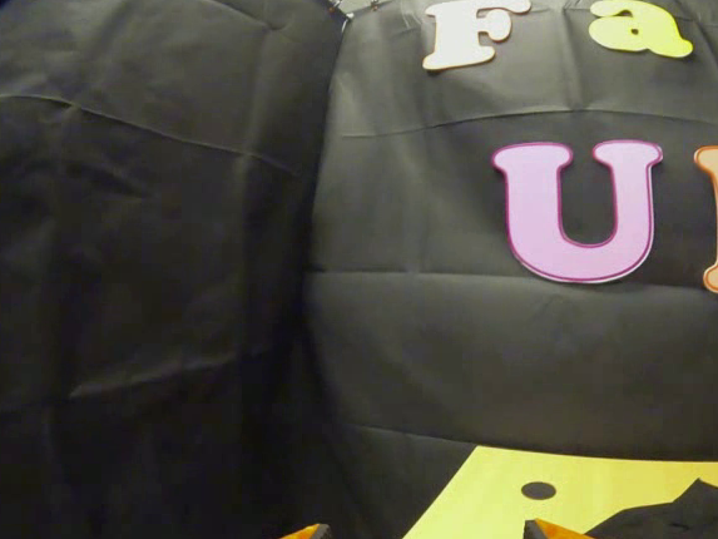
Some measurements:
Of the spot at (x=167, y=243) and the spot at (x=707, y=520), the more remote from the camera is the spot at (x=167, y=243).
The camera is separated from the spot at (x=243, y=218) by 67.5 cm.
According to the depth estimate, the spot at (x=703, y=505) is 24.7 cm from the camera.
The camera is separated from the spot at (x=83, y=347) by 39.0 cm.
